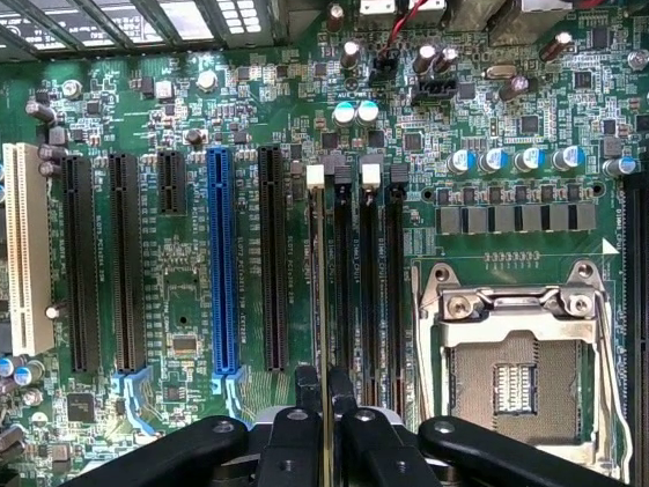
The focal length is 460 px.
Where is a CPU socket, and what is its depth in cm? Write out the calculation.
Location: (518, 367)
Edge pixels: (418, 375), (614, 370)
Size in the image = √((614 - 418)² + (375 - 370)²) = 196 px
Real size ≈ 7.5 cm
Depth = focal length · real size / size in the image = 460 · 7.5 / 196 = 17.6 cm
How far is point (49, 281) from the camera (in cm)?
19.2
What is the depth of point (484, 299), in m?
0.179
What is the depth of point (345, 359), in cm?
18.6
